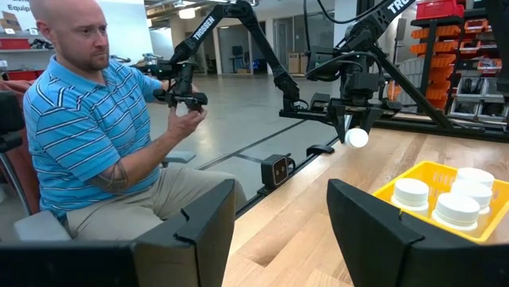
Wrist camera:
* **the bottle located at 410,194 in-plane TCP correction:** right by 16.9cm; down by 10.3cm
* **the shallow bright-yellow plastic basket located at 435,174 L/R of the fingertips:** right
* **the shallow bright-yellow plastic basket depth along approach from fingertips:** 25.1cm
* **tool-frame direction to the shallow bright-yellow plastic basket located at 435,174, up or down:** down
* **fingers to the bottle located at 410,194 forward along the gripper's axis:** 16.2cm
